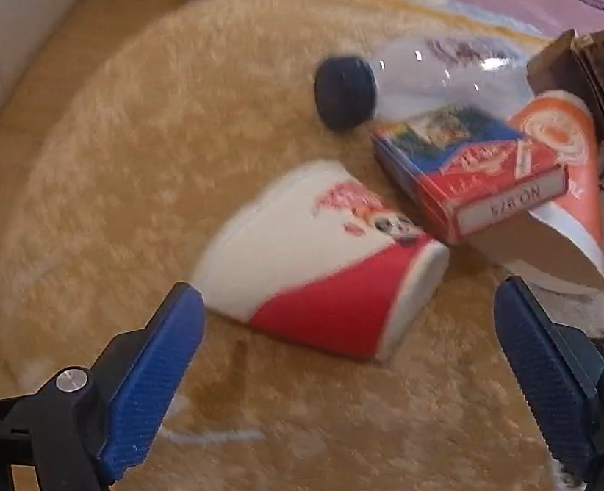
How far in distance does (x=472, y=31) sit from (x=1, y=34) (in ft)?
4.12

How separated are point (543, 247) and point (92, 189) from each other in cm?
19.9

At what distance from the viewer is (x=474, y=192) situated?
153mm

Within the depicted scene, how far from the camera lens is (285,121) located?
22.7cm

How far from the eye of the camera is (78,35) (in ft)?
4.44

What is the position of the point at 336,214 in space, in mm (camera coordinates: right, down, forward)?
(12, -11, 157)

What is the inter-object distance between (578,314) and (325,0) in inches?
11.25

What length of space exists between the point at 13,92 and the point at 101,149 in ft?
4.30

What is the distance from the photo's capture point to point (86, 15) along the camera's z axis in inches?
56.39

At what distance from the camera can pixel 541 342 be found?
0.08m

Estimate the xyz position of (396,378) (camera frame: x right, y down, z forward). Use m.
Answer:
(0.034, 0.051, 0.165)

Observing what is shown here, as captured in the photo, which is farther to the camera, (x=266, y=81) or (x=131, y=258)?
(x=266, y=81)

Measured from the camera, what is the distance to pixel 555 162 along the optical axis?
15.3 cm

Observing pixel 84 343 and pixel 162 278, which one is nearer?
pixel 84 343

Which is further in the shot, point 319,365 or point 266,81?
point 266,81

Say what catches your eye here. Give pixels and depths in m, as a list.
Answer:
- round rug (71, 153): 0.187 m
- red-and-white cup (328, 278): 0.144 m
- box (468, 168): 0.164 m

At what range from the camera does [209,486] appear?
0.13m

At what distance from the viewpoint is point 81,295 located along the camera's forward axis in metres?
0.15
